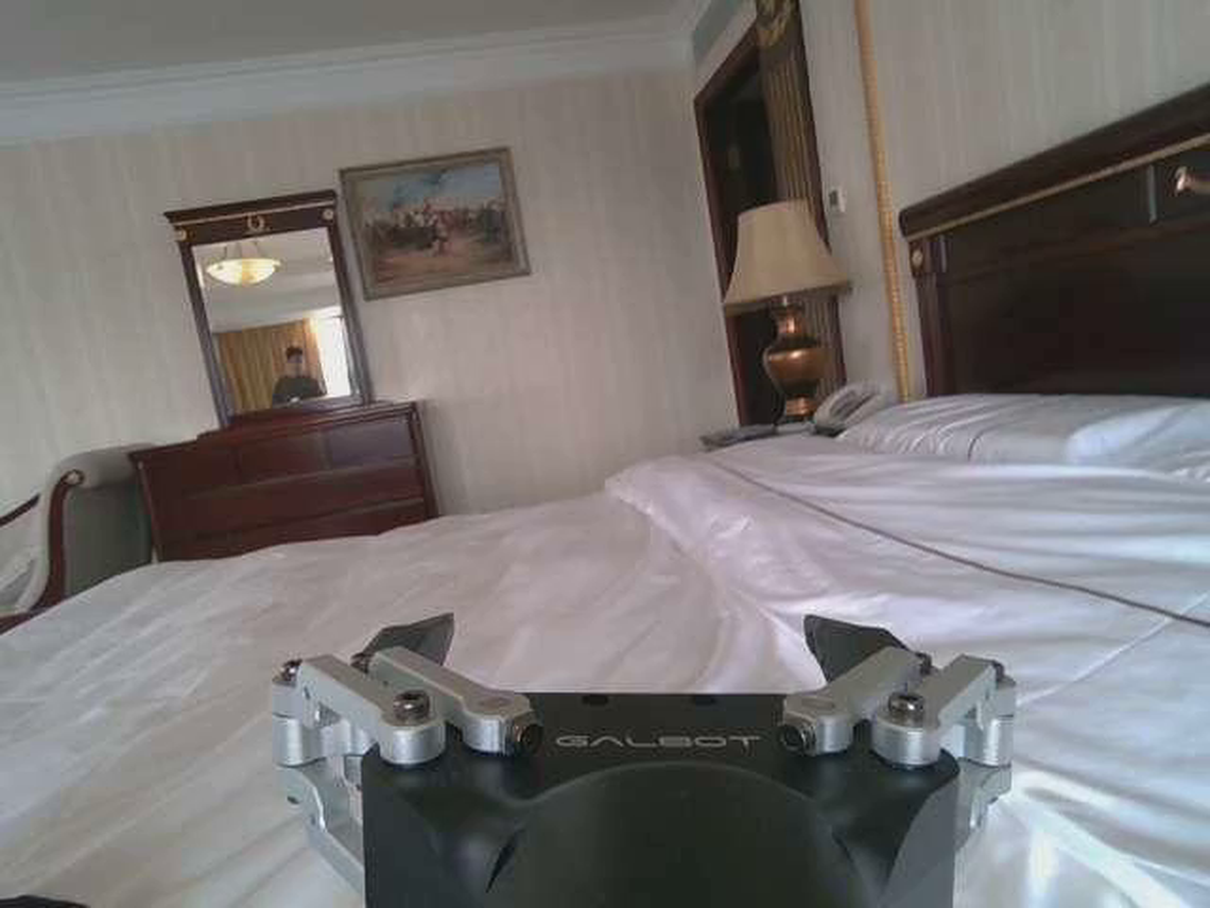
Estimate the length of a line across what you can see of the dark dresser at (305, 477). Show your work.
Physical span ≈ 113.1 cm
Opposite edges: (146, 502), (424, 459)
Span in the image = √((424 - 146)² + (502 - 459)²) = 281 px
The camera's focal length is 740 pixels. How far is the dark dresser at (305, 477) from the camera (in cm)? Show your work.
Distance = focal length · physical span / span in the image = 740 · 113.1 / 281 = 297.8 cm
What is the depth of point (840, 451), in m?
1.382
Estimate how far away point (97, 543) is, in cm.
288.1
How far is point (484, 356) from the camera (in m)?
3.616
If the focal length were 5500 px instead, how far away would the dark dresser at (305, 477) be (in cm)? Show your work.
Distance = focal length · physical span / span in the image = 5500 · 113.1 / 281 = 2213.7 cm
